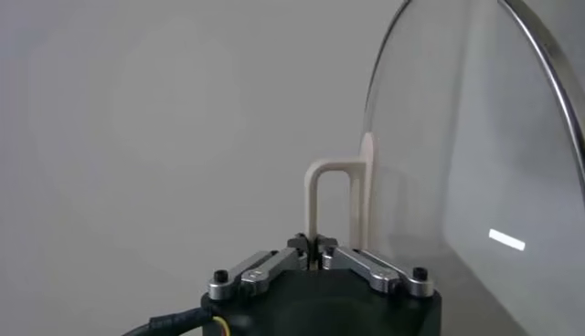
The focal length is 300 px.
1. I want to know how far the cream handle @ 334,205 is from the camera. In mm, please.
About 609mm.
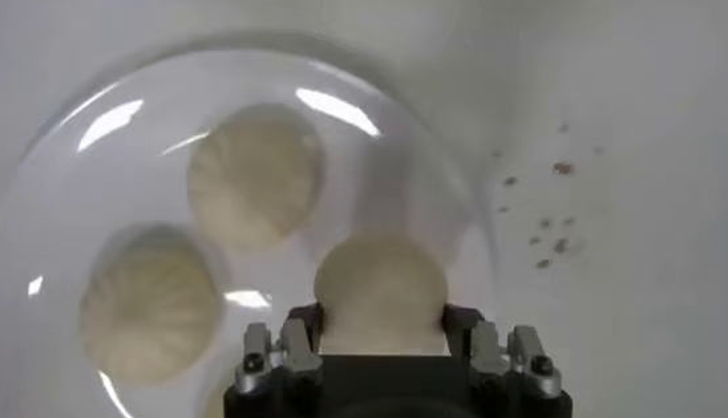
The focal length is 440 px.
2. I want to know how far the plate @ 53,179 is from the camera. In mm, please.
About 296mm.
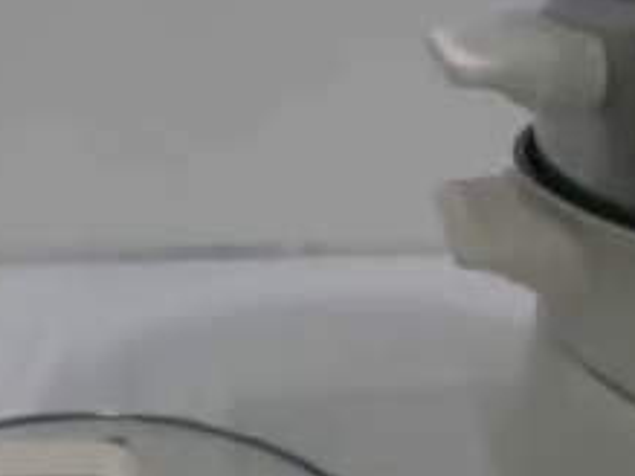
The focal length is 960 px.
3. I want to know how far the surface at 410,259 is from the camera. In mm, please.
About 691mm.
